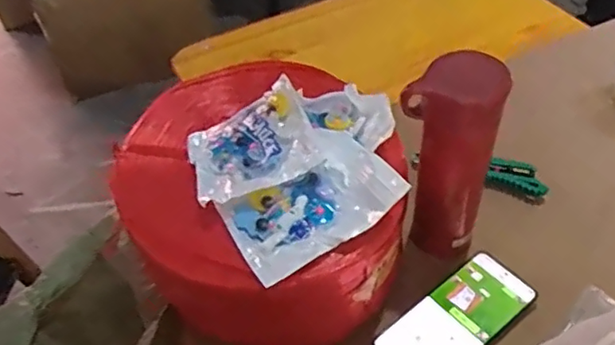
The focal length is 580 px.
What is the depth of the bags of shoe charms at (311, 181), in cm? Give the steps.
Endpoints: (220, 219), (390, 107)
Real size ≈ 17.8 cm
Size in the image = √((390 - 220)² + (219 - 107)²) = 204 px
Depth = focal length × real size / size in the image = 580 × 17.8 / 204 = 50.6 cm
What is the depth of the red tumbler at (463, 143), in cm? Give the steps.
Endpoints: (470, 50), (417, 248)
Real size ≈ 19.0 cm
Size in the image = √((470 - 417)² + (248 - 50)²) = 205 px
Depth = focal length × real size / size in the image = 580 × 19.0 / 205 = 53.8 cm
